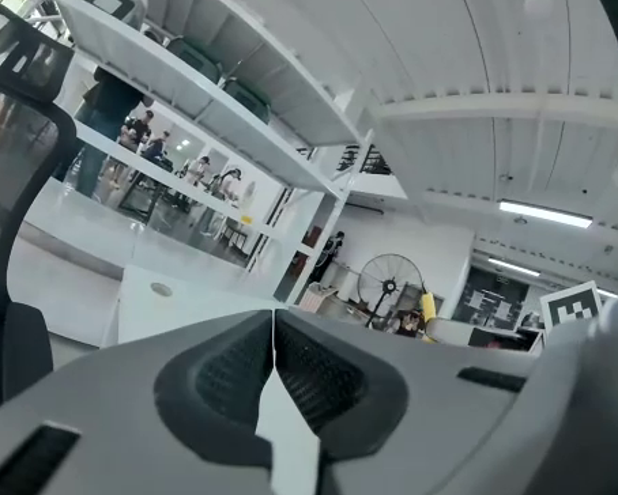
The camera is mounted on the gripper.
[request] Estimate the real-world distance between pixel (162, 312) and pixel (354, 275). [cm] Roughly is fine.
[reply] ~553 centimetres
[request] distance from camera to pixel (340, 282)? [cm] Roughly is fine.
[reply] Close to 583 centimetres.
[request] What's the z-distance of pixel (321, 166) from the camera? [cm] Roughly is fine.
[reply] About 189 centimetres from the camera.
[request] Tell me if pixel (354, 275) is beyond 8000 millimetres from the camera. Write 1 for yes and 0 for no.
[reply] 0
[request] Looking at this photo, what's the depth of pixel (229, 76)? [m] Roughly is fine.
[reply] Roughly 1.15 metres from the viewpoint.
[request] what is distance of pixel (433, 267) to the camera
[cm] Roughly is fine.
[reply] About 472 centimetres from the camera.
